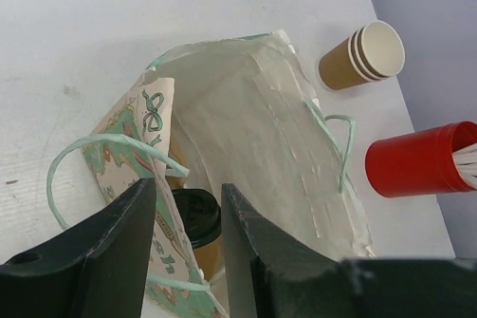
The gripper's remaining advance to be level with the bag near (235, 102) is 17.7 cm.
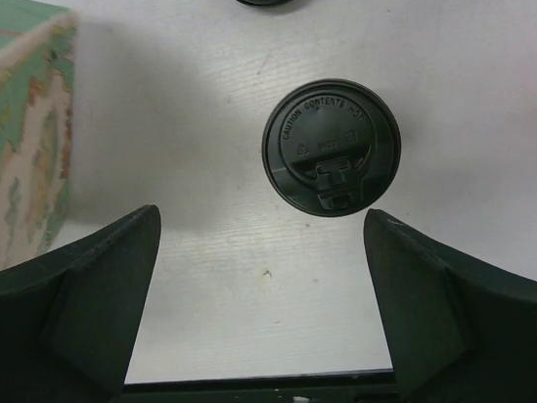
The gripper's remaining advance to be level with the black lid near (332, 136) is 8.6 cm.
